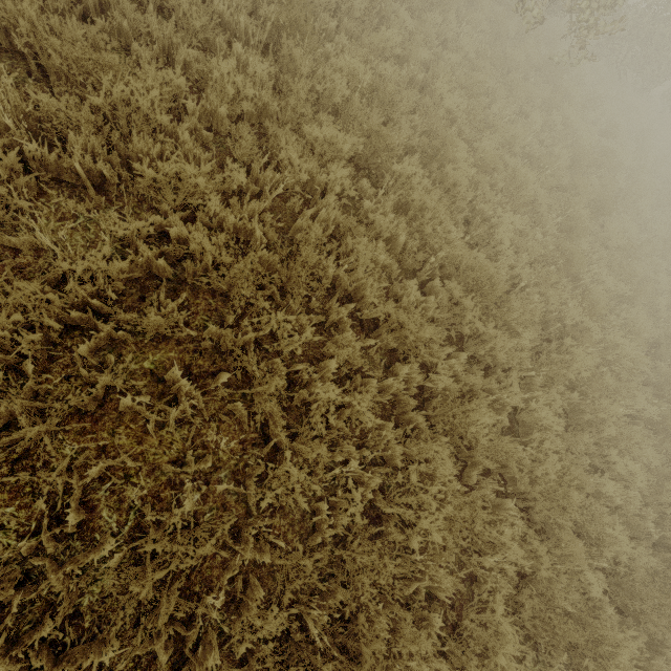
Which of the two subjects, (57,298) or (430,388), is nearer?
(57,298)

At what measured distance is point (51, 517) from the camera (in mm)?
2354

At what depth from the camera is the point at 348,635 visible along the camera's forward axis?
116 inches

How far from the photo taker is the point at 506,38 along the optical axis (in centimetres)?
995

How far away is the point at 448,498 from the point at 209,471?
2.43 m

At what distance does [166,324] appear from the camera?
294 centimetres

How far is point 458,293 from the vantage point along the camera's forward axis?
4.41 m

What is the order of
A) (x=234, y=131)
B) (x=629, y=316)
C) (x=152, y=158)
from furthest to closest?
(x=629, y=316) > (x=234, y=131) > (x=152, y=158)

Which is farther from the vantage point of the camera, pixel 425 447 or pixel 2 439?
pixel 425 447

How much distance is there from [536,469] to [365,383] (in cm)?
258

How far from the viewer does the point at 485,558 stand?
141 inches

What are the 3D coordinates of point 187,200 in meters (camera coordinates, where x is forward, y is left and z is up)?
(3.61, 1.60, 1.45)

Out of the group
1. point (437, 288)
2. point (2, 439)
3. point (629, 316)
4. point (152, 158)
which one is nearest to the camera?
point (2, 439)

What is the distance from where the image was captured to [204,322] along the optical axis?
3.29 m

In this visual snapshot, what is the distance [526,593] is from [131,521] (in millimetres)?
4032

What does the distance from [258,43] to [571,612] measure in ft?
28.4

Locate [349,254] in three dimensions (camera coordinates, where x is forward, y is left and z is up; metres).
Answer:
(4.21, -0.18, 1.02)

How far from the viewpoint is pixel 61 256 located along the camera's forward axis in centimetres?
279

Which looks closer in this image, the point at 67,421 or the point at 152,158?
the point at 67,421

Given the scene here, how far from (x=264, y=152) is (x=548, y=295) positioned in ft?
17.0

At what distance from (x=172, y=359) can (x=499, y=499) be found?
403 cm

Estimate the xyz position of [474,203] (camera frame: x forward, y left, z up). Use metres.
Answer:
(5.90, -2.44, 2.31)

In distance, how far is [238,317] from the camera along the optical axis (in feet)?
11.4
